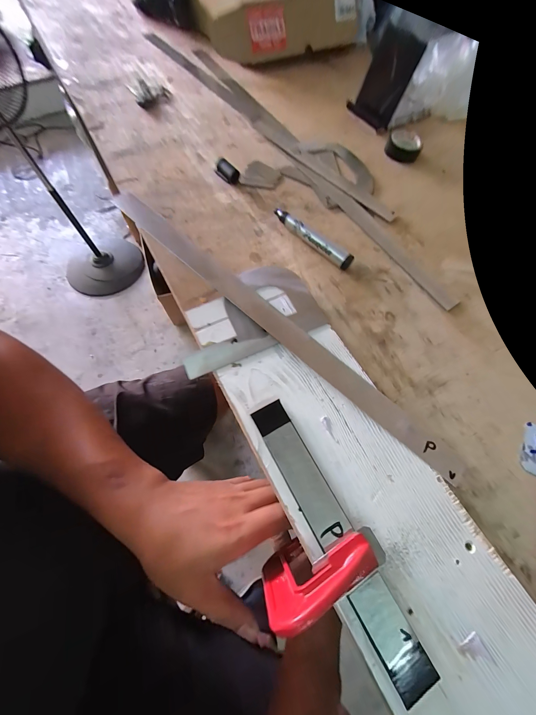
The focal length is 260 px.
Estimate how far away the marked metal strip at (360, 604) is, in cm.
19.0
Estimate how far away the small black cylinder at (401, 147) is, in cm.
39.0
